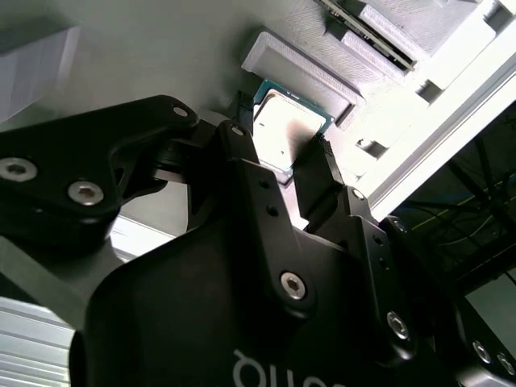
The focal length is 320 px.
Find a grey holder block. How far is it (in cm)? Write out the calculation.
Position in the image: (272, 58)
Opposite edges: (252, 47), (359, 112)
Apparent size = sqrt((359 - 252)^2 + (112 - 47)^2) = 125 px
Physical size ≈ 5.8 cm
Depth = focal length * physical size / apparent size = 320 * 5.8 / 125 = 14.8 cm
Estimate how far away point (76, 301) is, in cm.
6.1
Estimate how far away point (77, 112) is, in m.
0.159
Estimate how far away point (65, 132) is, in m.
0.079
